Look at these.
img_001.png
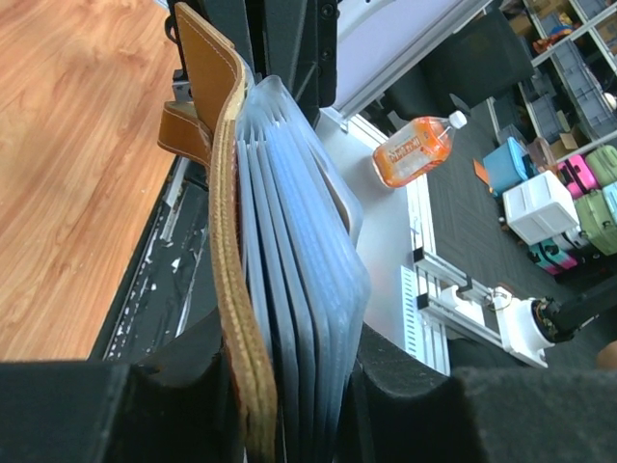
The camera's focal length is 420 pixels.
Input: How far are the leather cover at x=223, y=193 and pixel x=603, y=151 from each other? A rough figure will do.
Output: About 4.8 m
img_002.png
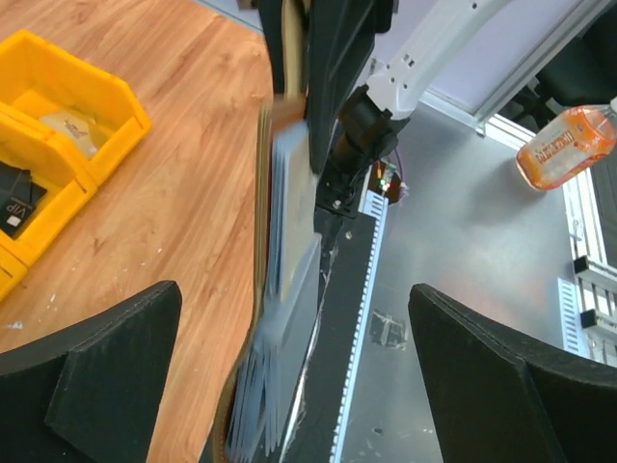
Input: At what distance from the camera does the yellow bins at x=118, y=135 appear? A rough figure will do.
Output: About 0.5 m
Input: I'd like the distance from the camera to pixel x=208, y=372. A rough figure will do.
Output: About 0.5 m
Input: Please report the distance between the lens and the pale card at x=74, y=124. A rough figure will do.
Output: About 0.5 m
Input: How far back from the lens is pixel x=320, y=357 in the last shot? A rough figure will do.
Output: About 0.5 m
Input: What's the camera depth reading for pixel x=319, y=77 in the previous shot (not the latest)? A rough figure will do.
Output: About 0.2 m
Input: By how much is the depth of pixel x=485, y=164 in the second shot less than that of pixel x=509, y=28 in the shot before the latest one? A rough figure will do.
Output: 1.8 m
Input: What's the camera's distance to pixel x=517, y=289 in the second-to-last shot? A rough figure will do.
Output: About 3.4 m
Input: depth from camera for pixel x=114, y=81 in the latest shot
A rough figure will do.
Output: About 0.5 m
